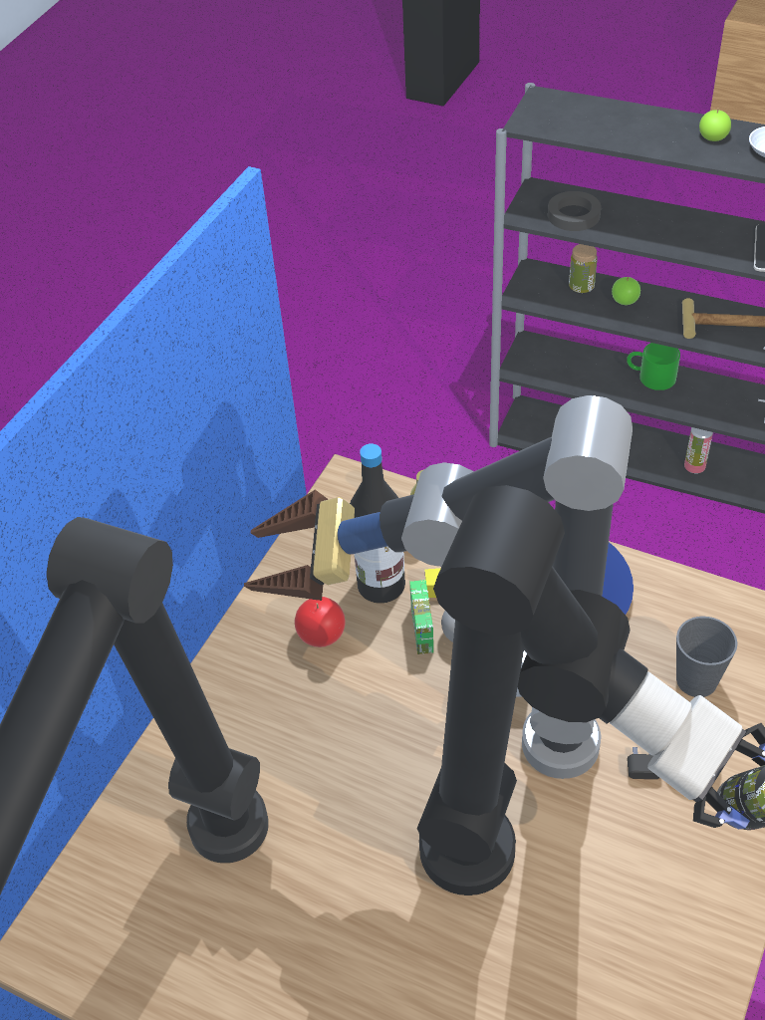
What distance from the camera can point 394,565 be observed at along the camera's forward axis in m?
1.89

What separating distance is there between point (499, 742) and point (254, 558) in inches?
34.84

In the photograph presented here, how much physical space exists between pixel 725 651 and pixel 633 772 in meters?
0.23

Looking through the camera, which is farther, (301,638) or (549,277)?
(549,277)

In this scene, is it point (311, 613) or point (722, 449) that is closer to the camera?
point (311, 613)

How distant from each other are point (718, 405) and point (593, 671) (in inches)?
73.05

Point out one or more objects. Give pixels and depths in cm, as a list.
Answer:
- plug (639, 766): 171.0 cm
- box (421, 617): 183.9 cm

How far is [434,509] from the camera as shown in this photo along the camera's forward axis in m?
1.41

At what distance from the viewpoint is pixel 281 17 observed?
4863 mm

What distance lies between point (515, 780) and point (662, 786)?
258 mm

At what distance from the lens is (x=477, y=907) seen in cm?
161.0

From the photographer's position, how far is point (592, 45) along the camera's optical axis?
15.111 ft

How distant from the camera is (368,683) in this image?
6.056 ft

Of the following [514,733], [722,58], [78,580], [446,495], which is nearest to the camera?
[78,580]

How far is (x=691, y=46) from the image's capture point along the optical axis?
456.6 cm

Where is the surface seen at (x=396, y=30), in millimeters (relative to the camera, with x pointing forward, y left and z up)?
(4751, -55, 1829)

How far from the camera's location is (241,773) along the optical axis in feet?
5.11

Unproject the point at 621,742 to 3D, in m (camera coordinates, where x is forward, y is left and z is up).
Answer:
(1.760, -0.337, -0.329)
